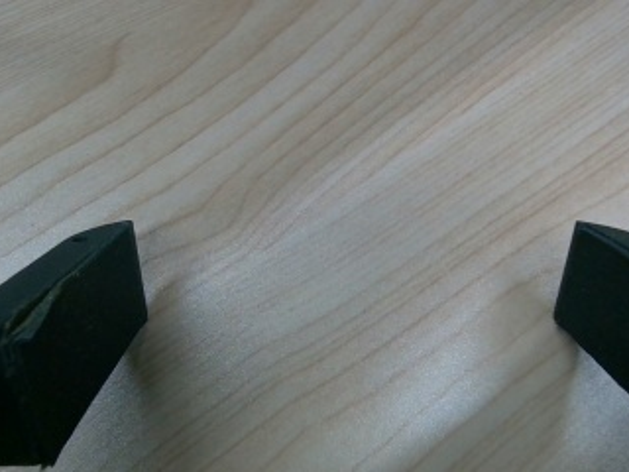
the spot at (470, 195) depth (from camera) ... 13 centimetres
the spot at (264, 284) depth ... 12 centimetres
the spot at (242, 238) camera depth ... 13 centimetres
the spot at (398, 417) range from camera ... 11 centimetres
